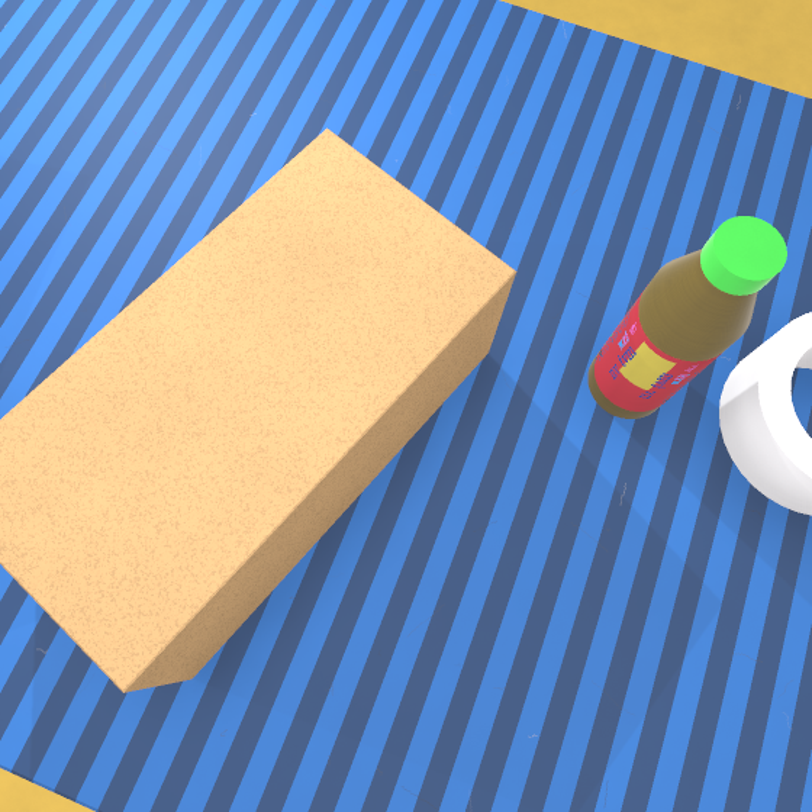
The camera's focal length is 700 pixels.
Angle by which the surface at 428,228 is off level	0 degrees
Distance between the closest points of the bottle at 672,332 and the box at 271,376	2.5 inches
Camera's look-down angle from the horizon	72 degrees
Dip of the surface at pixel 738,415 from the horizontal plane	90 degrees
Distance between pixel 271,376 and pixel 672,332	7.3 inches
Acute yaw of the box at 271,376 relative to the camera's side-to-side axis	49 degrees
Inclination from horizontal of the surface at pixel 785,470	90 degrees
